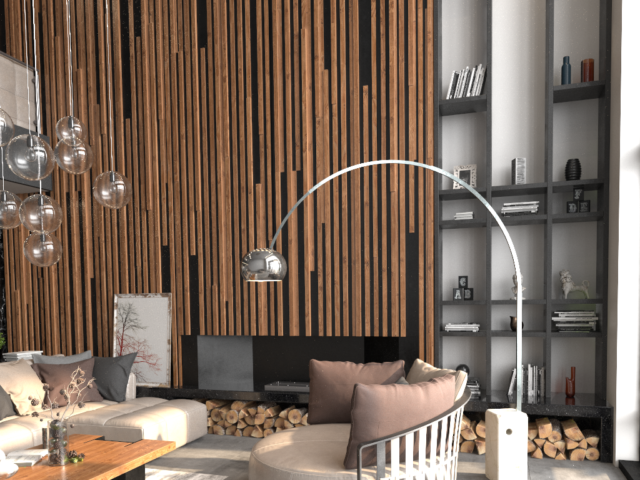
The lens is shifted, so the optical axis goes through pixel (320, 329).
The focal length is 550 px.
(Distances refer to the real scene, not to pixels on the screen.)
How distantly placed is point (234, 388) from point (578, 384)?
3335mm

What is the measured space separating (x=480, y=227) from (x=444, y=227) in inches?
14.2

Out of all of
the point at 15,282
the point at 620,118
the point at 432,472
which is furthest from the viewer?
the point at 15,282

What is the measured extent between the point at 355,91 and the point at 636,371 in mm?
3417

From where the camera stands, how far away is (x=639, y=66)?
414 cm

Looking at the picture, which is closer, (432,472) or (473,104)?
(432,472)

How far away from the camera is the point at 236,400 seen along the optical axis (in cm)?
551

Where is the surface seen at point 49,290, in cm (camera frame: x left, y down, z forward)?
(314, -45, 635)

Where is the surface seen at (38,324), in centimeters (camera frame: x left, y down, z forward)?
(331, -6, 643)

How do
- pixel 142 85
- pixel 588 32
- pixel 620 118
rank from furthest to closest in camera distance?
pixel 142 85 → pixel 588 32 → pixel 620 118

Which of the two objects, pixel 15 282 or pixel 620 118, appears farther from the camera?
pixel 15 282

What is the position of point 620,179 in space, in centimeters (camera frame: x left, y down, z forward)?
(-232, -116, 422)

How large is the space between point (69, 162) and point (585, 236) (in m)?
4.31

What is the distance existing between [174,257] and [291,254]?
1.34 metres

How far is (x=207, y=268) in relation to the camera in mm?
5680

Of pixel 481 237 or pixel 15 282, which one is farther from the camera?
pixel 15 282

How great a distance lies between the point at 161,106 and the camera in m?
5.73

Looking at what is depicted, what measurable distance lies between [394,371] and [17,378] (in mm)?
3360

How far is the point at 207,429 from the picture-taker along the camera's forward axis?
5433 millimetres

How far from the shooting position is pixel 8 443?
13.7ft

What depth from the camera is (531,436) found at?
4.67 metres

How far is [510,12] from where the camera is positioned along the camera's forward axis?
5102 millimetres

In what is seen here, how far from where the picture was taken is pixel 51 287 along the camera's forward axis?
6312 mm
